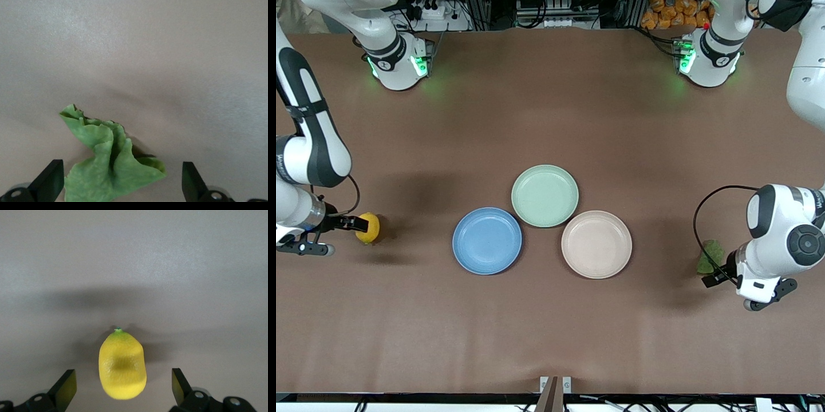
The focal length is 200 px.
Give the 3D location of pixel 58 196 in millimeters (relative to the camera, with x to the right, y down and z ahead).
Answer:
(-85, 109, 232)

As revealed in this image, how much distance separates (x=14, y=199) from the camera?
10.6cm

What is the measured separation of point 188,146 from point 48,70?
16.2 centimetres

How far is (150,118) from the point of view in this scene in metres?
0.208

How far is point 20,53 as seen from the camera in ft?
0.648

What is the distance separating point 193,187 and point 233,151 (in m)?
0.117

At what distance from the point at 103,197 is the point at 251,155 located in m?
0.161

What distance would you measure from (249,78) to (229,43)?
40 millimetres

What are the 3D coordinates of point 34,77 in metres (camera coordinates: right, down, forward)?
(-0.099, -0.024, 0.202)

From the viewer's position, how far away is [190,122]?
8.17 inches

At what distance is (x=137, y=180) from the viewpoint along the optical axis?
0.197 m

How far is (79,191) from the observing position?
20.8cm

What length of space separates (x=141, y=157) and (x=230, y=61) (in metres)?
0.133

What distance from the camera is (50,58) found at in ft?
0.649

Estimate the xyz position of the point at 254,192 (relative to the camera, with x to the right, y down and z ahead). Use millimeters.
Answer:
(133, 101, 222)

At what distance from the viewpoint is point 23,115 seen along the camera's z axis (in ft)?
0.691

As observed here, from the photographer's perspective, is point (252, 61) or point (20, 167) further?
point (20, 167)

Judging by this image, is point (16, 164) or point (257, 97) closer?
point (257, 97)

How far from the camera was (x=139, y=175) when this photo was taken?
193mm

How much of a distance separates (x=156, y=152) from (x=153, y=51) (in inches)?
4.15

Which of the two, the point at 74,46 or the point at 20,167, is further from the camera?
the point at 20,167
